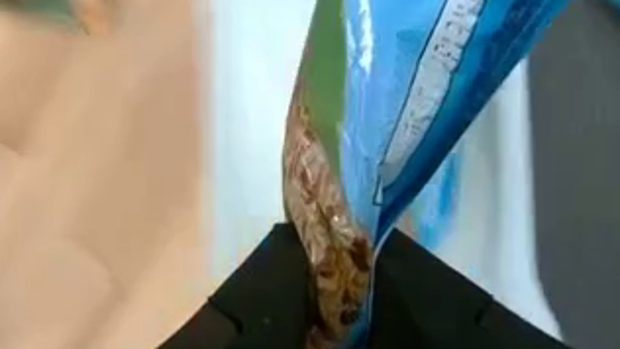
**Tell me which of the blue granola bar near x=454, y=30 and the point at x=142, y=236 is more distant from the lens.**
For the blue granola bar near x=454, y=30 versus the point at x=142, y=236, the deeper object is the point at x=142, y=236.

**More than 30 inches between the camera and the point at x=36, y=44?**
No.

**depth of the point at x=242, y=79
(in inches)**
The point at x=242, y=79 lies at roughly 10.9 inches from the camera.

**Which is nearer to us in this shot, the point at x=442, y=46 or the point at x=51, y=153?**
Of the point at x=442, y=46 and the point at x=51, y=153, the lower depth value goes to the point at x=442, y=46.

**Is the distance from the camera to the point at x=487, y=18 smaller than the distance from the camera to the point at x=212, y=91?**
Yes.

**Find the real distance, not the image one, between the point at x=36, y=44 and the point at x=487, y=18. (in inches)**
The segment joining the point at x=36, y=44 and the point at x=487, y=18 has a length of 12.8 inches.

